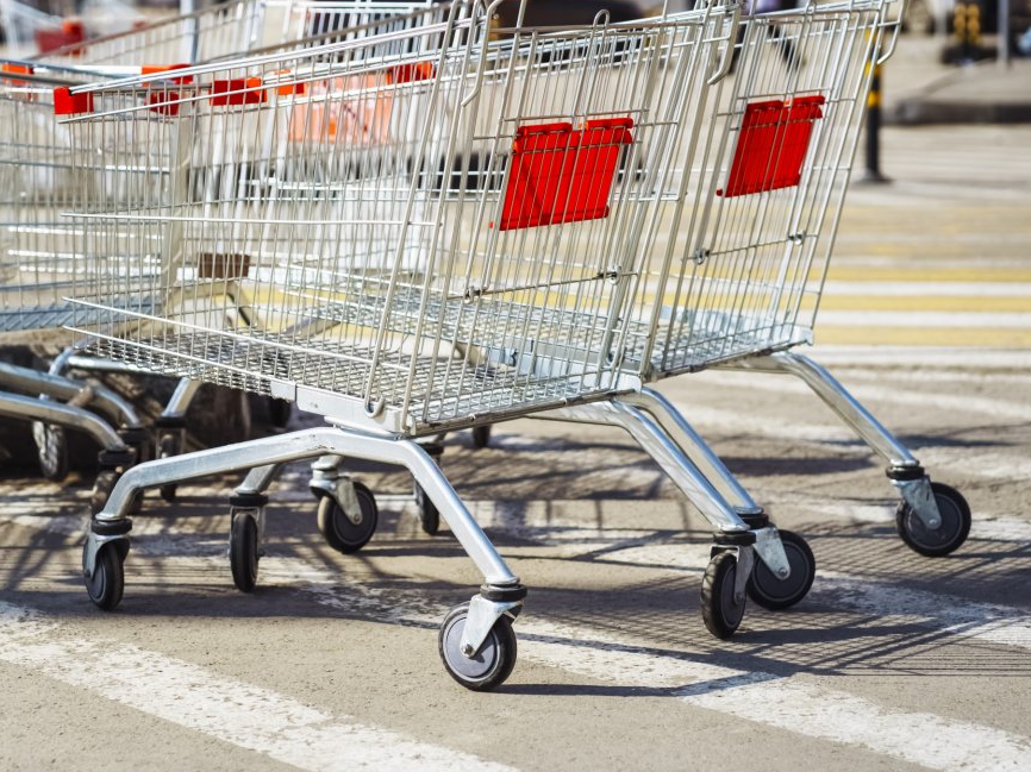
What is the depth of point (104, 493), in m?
5.418
